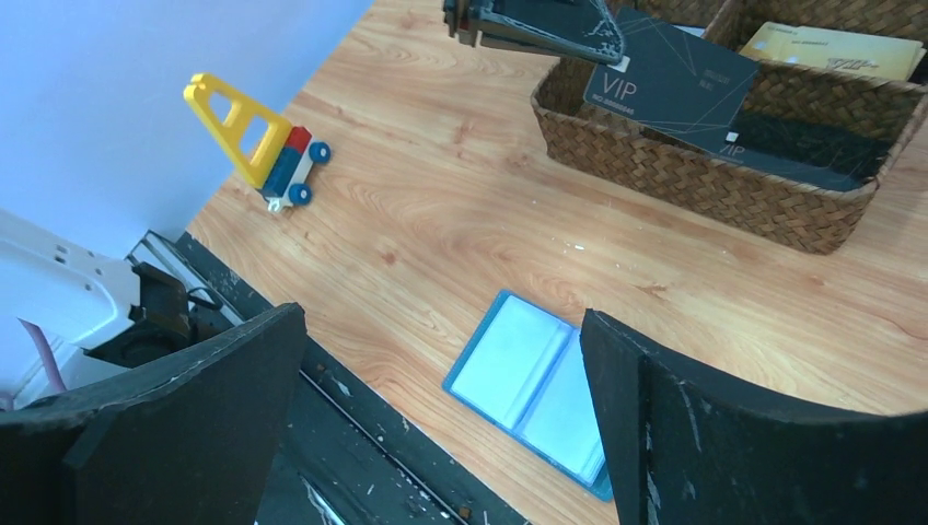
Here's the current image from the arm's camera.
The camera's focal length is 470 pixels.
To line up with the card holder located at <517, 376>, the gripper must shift right.
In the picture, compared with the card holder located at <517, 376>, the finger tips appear higher.
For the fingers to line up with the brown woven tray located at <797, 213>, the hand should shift 24.0 cm right.
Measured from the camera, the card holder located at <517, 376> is 38.1 cm away.
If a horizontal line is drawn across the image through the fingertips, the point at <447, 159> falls above it.
